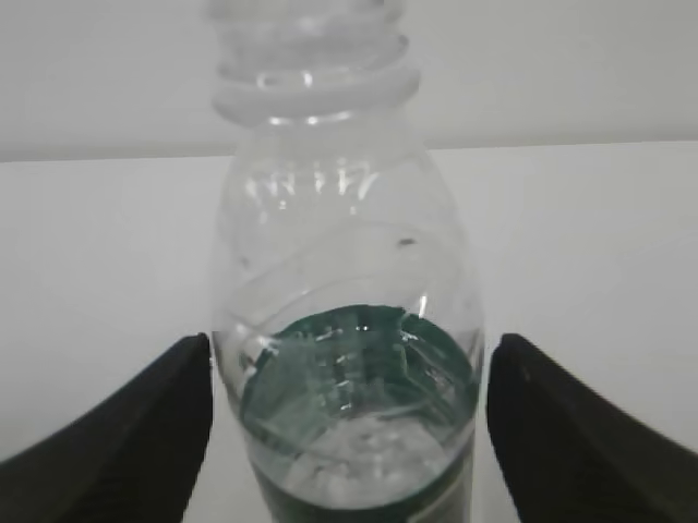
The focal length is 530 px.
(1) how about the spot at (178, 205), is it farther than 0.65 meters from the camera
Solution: No
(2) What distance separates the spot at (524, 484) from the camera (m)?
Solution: 0.100
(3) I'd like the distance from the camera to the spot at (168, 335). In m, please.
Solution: 0.263
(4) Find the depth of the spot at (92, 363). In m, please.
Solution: 0.251
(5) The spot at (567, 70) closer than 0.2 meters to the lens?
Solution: No
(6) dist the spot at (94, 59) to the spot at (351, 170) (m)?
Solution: 0.201
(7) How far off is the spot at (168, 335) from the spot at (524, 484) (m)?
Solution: 0.203
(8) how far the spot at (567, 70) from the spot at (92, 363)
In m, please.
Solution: 0.332
